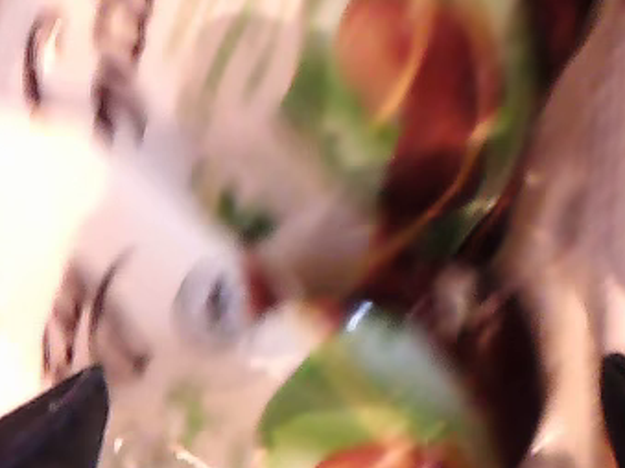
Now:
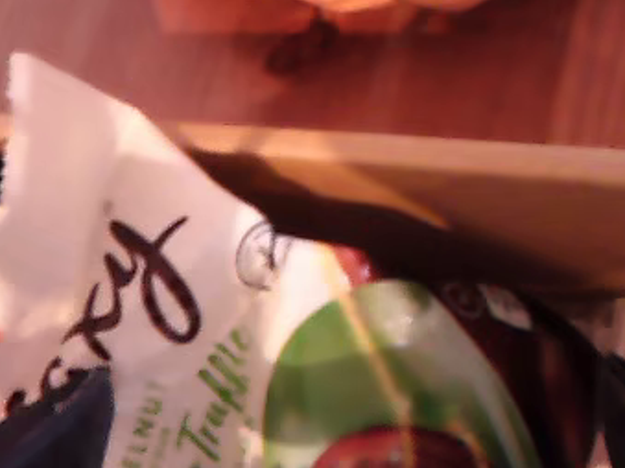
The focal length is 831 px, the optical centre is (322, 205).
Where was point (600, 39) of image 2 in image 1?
out of view
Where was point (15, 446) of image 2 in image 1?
on the gripper
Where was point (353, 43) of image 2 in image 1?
out of view
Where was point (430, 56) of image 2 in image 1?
out of view
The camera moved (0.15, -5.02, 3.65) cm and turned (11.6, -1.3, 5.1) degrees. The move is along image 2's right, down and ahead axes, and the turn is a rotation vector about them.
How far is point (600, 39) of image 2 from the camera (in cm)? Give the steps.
In image 1: out of view, so can't triangulate
Depth by eye ~ 19.5 cm
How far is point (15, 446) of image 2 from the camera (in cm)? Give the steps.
In image 1: it moves with the camera, so can't triangulate
Depth by eye ~ 10.3 cm
